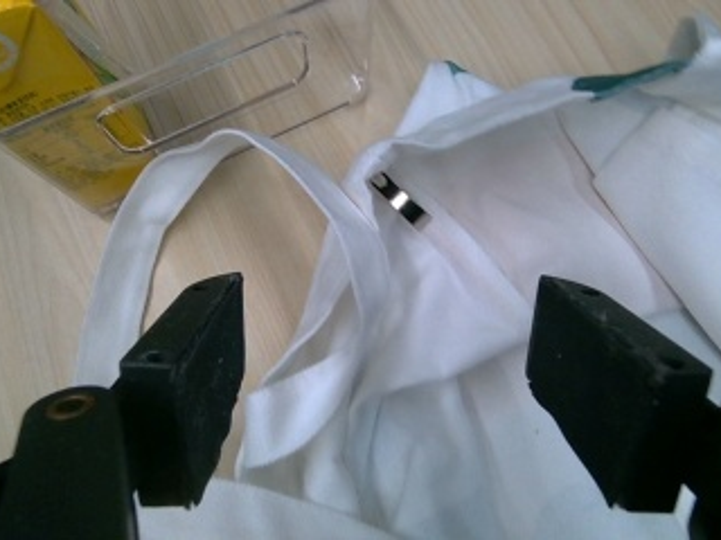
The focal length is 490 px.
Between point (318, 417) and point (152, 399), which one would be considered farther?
point (318, 417)

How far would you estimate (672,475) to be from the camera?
7.1cm

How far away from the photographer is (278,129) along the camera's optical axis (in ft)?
0.80

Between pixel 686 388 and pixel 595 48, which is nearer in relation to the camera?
pixel 686 388

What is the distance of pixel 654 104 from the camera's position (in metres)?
0.20

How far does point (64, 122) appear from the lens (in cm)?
16.3

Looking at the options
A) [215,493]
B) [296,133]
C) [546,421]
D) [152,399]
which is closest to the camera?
[152,399]

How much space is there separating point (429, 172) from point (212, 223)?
0.339 feet

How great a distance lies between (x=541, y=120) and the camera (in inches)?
8.77

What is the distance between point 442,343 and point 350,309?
0.04m

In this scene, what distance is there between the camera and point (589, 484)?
0.21 m

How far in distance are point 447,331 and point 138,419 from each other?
13.9 cm

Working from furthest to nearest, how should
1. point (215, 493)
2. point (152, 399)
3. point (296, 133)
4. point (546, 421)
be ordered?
point (296, 133) → point (546, 421) → point (215, 493) → point (152, 399)

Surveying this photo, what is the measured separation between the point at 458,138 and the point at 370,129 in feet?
0.29

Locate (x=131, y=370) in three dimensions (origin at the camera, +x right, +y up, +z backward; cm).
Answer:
(-3.1, -1.4, -6.5)

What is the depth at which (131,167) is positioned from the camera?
206 mm

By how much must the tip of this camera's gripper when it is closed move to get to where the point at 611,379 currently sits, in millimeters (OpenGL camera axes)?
(34, -10, 37)

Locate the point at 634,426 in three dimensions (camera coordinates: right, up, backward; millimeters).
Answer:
(38, -22, -70)

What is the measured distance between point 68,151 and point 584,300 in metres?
0.18

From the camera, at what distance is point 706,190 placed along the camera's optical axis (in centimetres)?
19.5

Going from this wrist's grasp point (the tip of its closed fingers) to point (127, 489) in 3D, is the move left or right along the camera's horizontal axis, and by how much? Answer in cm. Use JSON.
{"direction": "left", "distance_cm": 2.9}

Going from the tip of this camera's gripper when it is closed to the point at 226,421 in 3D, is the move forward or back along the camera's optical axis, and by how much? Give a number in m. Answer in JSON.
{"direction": "back", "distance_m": 0.028}

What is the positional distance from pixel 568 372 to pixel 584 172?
0.16 m

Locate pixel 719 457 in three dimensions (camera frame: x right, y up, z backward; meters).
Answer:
(0.045, -0.023, -0.063)

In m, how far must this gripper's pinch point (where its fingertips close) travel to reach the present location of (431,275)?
0.10

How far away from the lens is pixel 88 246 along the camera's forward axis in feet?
0.74

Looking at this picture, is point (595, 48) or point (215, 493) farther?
point (595, 48)
